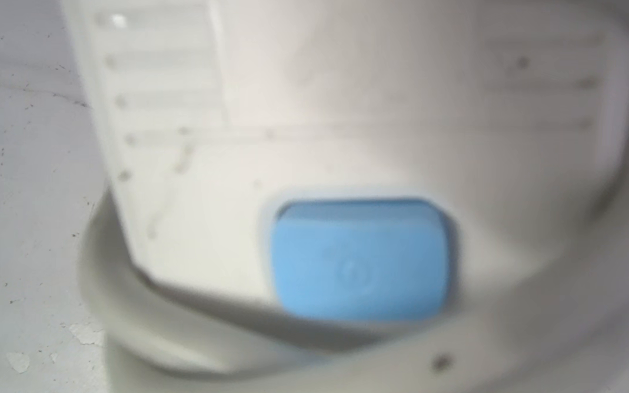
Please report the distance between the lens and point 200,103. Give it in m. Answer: ~0.048 m.
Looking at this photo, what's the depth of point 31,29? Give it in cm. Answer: ~38.8 cm.
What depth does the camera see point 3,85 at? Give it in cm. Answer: ~37.4 cm.
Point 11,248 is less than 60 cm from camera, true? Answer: Yes.
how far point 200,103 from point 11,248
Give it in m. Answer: ~0.351 m.
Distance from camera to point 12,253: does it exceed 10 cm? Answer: Yes.
